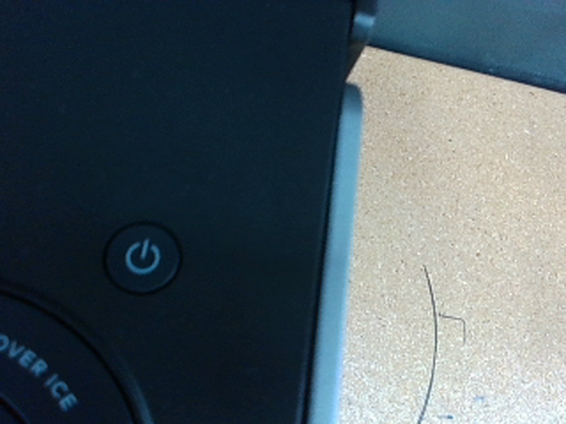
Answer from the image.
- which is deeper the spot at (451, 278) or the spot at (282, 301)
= spot at (451, 278)
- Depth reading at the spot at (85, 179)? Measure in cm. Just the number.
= 9.3
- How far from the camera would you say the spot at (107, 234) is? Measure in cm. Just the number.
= 9.1
